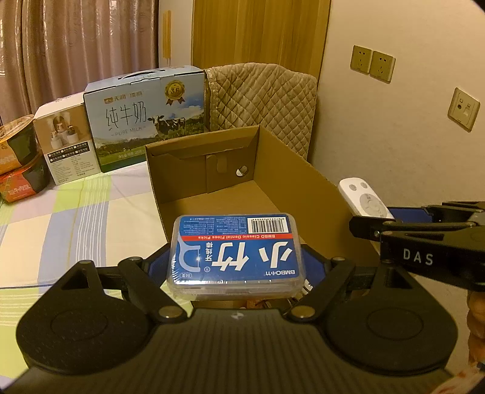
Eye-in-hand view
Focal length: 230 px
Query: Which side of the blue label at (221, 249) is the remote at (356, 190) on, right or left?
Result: Right
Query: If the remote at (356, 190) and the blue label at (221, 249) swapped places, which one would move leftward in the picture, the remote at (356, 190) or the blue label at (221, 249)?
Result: The remote
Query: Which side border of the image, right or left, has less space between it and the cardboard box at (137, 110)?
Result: Left
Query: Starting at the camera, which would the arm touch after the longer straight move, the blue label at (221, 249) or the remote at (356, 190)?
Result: The remote
